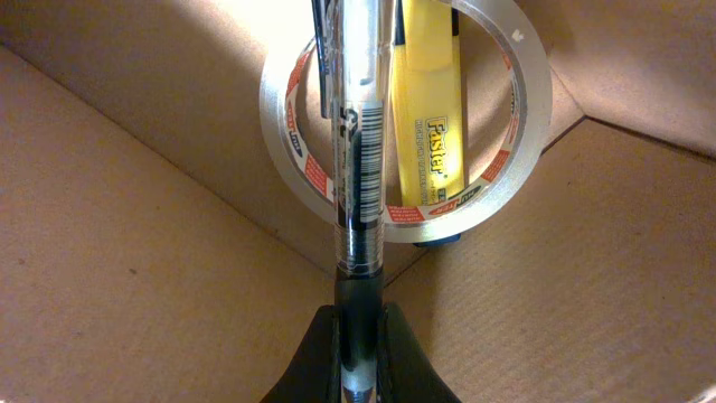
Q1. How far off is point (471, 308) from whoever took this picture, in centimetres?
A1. The depth at point (471, 308) is 13.6 cm.

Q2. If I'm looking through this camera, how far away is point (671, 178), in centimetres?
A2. The depth of point (671, 178) is 10.8 cm.

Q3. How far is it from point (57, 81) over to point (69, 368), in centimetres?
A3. In the real scene, point (57, 81) and point (69, 368) are separated by 10.7 cm, point to point.

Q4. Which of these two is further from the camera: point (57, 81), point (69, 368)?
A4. Given point (57, 81) and point (69, 368), the farther one from the lens is point (57, 81).

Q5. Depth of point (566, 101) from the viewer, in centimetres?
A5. In camera coordinates, point (566, 101) has a depth of 14.6 cm.

